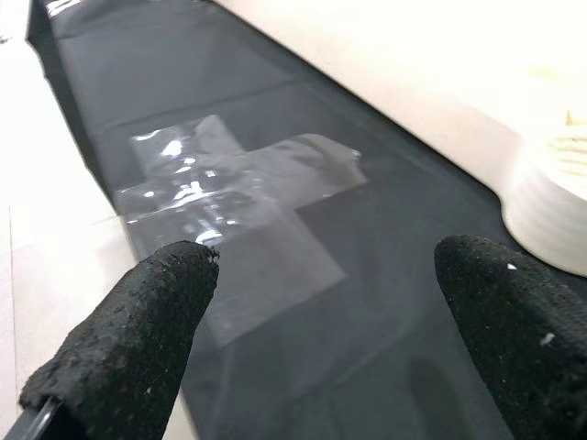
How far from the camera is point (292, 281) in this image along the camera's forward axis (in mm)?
166

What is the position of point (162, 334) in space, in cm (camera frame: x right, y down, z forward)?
(-2.5, 2.1, 6.9)

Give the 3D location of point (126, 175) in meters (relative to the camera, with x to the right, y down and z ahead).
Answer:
(-0.102, -0.028, 0.221)

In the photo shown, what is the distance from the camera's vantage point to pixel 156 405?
67 millimetres

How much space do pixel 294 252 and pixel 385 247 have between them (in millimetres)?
44

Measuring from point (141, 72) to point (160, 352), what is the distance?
320 mm

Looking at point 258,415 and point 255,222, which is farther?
point 255,222

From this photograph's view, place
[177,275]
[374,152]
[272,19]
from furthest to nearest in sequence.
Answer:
[272,19], [374,152], [177,275]

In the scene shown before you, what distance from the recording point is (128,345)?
0.060 metres

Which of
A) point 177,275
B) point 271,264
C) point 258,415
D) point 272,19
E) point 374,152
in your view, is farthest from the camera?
point 272,19

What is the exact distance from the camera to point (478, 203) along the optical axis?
0.203 m

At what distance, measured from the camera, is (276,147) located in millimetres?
241

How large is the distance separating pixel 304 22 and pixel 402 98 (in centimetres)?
14.3

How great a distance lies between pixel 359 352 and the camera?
142 millimetres

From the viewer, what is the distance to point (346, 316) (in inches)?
6.05

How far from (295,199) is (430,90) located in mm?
112

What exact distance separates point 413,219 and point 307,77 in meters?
0.184

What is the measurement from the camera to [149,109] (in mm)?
277

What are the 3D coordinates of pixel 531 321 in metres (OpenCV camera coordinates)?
(0.041, 0.017, 0.065)

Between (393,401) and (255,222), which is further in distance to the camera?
(255,222)

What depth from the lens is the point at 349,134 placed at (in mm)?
254

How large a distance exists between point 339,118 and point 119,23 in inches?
12.52

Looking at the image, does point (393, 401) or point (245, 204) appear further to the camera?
point (245, 204)
